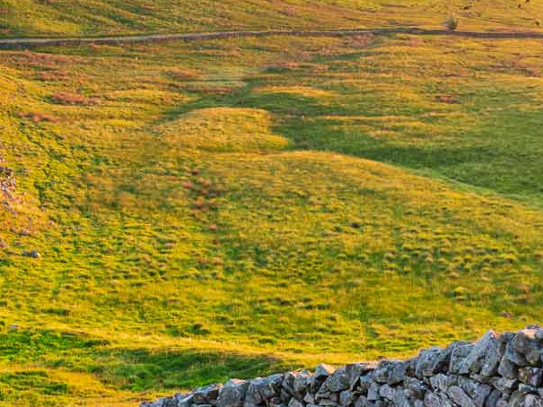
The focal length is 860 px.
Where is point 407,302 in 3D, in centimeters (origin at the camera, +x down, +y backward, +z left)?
(414, -3969, -555)

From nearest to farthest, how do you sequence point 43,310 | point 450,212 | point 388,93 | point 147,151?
point 43,310 → point 450,212 → point 147,151 → point 388,93

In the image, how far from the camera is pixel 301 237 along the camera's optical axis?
1870 inches

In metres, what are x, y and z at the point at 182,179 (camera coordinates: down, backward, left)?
(-1.55, -56.43, 5.90)

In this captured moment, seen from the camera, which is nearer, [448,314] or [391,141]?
[448,314]

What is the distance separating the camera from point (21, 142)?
189 ft

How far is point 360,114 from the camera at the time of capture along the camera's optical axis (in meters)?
75.9

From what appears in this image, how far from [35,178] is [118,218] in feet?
23.7

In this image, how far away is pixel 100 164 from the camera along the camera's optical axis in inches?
2266

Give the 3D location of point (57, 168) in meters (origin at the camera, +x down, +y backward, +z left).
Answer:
(-2.24, -55.01, 13.98)

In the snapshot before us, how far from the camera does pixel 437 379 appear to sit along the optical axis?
1339cm

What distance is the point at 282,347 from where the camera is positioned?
3281 cm

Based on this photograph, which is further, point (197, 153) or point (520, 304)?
point (197, 153)

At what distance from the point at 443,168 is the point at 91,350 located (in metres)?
37.4

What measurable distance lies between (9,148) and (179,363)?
3165cm

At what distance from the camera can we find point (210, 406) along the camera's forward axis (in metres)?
16.0

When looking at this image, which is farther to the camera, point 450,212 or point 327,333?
point 450,212

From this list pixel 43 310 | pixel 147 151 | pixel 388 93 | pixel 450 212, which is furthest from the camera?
pixel 388 93

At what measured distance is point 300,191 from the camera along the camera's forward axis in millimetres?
55434

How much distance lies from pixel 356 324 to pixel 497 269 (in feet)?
33.7

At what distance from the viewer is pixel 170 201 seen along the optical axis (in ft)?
172

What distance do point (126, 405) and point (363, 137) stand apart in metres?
47.4

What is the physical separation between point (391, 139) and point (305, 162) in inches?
393
